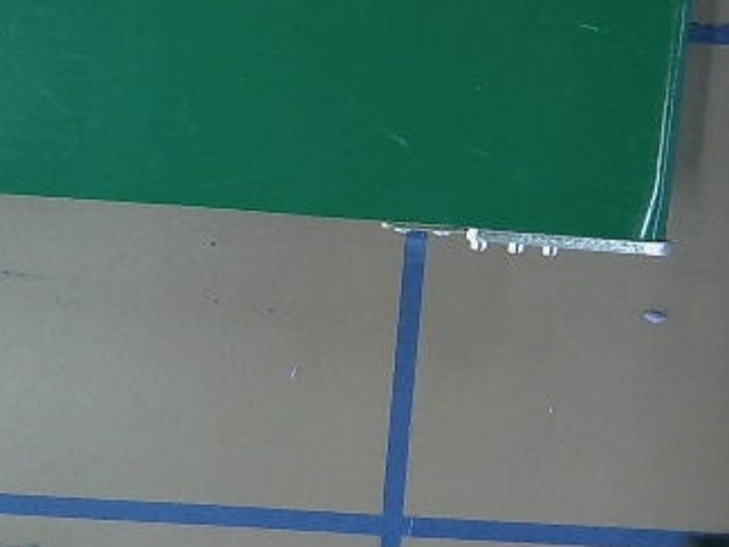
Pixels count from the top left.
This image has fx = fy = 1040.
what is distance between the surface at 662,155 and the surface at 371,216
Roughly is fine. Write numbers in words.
one hundred sixteen millimetres
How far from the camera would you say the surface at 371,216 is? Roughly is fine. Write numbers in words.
four hundred three millimetres
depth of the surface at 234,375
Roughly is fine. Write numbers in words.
four hundred eighty-six millimetres
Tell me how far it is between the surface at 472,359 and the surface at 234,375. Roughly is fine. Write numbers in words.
one hundred eleven millimetres
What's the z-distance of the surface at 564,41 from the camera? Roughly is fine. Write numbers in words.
three hundred ninety-nine millimetres
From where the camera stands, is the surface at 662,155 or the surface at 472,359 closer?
the surface at 662,155
